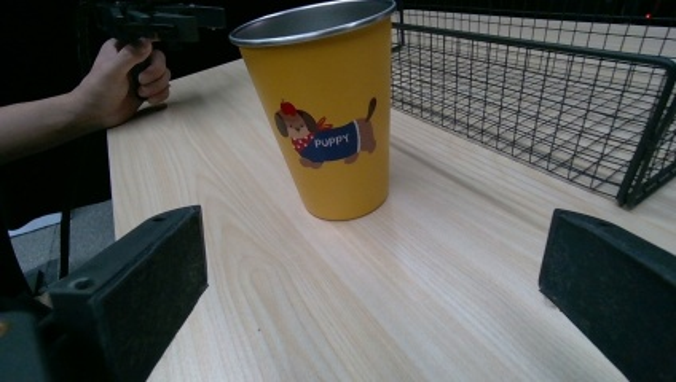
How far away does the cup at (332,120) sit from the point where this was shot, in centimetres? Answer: 17.1
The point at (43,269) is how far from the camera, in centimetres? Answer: 128.3
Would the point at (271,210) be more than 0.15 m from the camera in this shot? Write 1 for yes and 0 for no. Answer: 1
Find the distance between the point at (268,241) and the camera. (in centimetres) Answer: 21.4
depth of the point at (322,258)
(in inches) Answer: 7.7
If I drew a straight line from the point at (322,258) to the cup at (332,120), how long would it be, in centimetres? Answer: 7.7
